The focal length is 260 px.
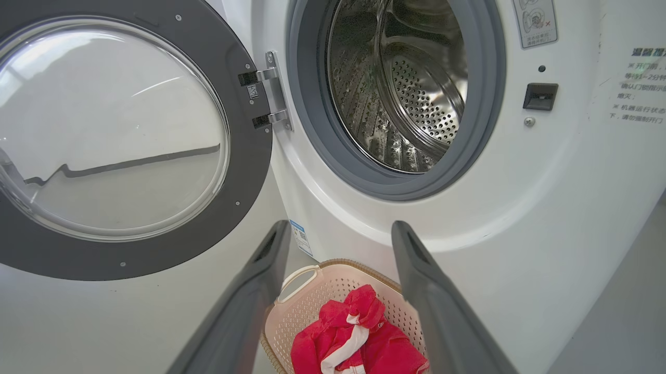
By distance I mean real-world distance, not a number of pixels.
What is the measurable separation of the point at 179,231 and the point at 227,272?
36.7 cm

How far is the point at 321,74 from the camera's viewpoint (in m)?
0.488

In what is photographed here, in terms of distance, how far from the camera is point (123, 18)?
0.356 metres

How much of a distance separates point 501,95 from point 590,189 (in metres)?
0.116

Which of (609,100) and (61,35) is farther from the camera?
(61,35)

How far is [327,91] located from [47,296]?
3.791ft

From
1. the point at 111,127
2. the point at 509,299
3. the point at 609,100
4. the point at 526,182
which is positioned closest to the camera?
the point at 609,100

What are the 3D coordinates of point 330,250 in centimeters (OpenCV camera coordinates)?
(-0.3, 10.7, 64.7)

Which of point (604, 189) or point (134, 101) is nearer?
point (604, 189)

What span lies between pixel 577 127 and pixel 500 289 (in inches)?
8.46

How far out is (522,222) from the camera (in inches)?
10.56

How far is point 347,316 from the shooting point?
0.460m

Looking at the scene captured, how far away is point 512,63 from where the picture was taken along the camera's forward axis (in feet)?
0.745

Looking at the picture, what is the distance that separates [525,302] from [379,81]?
66.6 centimetres

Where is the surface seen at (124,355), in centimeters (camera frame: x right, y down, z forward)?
(-54.8, 39.0, 65.5)

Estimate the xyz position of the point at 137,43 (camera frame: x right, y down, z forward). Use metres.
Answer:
(-0.294, -0.251, 0.373)

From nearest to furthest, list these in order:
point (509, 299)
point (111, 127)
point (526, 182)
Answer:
point (526, 182)
point (509, 299)
point (111, 127)

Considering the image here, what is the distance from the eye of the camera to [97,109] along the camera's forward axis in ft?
1.247

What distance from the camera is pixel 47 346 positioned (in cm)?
68.6

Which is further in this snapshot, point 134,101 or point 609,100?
point 134,101

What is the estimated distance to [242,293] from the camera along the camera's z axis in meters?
0.073

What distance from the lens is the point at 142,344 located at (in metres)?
0.667

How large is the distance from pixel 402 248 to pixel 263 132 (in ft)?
1.589
